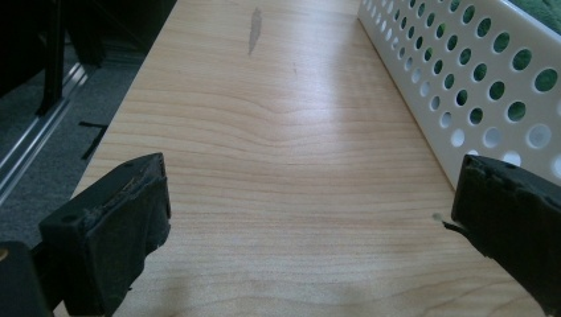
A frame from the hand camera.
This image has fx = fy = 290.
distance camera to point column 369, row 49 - 25.8 centimetres
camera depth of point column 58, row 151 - 102.3 centimetres
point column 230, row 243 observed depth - 11.4 centimetres
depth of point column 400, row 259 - 12.2 centimetres
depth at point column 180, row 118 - 15.7 centimetres
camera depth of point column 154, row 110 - 15.7 centimetres
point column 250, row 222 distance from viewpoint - 12.2 centimetres
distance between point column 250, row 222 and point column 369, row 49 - 20.8 centimetres
